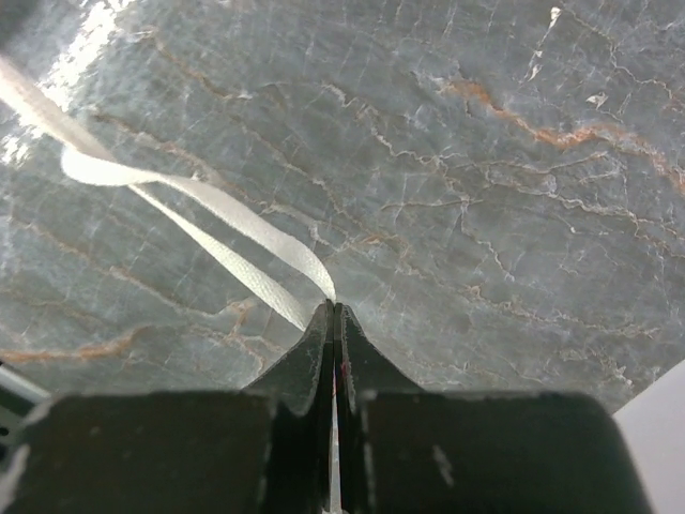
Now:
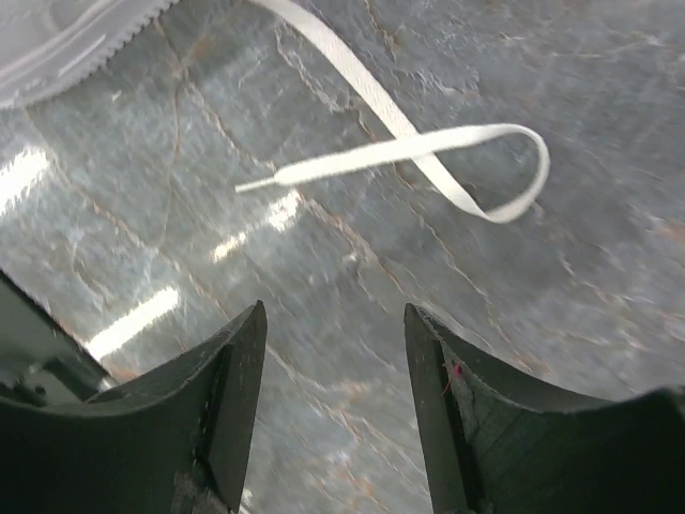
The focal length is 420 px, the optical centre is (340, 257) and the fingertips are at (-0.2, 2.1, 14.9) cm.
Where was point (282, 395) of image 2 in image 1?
[176, 335]
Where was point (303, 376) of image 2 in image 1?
[189, 309]
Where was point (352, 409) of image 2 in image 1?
[245, 330]
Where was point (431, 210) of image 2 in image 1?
[249, 116]
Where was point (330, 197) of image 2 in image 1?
[155, 125]
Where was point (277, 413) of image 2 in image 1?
[178, 355]
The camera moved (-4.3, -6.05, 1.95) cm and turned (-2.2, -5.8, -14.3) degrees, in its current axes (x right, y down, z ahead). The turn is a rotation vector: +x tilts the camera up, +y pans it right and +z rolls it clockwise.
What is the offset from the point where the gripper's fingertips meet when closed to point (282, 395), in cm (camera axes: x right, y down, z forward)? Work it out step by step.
In image 1: (176, 335)
Lens distortion: small
Corrected for the turn = (176, 335) rotated by (2.2, 5.8, 14.3) degrees = (212, 280)
Shift in y = 280 - 395 = -115 px
Pixels from centre = 280 - 257 = 23 px
Depth = (focal length × move down - pixels from centre × move ahead) / shift = (420 × (-6.05) - 23 × 1.95) / (-115) = (-2541 - 44.85) / (-115) = -2585.85 / (-115) = 22.5 cm
Right of the camera = (x - centre x) × depth / focal length = (282 - 340) × 22.5 / 420 = -3.1 cm
Down from the camera = (y - centre y) × depth / focal length = (395 - 257) × 22.5 / 420 = 7.4 cm
Offset = (right, down, depth) - fingertips = (-3.1, 7.4, 22.5) - (-0.2, 2.1, 14.9) = (-2.9, 5.3, 7.6) cm
Between the fingers? no
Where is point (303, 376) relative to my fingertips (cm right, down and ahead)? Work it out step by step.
In image 1: (189, 309)
Lens distortion: small
Corrected for the turn = (189, 309) rotated by (2.2, 5.8, 14.3) degrees = (230, 259)
Shift in y = 259 - 376 = -117 px
Pixels from centre = 259 - 257 = 2 px
Depth = (focal length × move down - pixels from centre × move ahead) / shift = (420 × (-6.05) - 2 × 1.95) / (-117) = (-2541 - 3.9) / (-117) = -2544.9 / (-117) = 21.8 cm
Right of the camera = (x - centre x) × depth / focal length = (303 - 340) × 21.8 / 420 = -1.9 cm
Down from the camera = (y - centre y) × depth / focal length = (376 - 257) × 21.8 / 420 = 6.2 cm
Offset = (right, down, depth) - fingertips = (-1.9, 6.2, 21.8) - (-0.2, 2.1, 14.9) = (-1.7, 4.1, 6.9) cm
Between the fingers? no
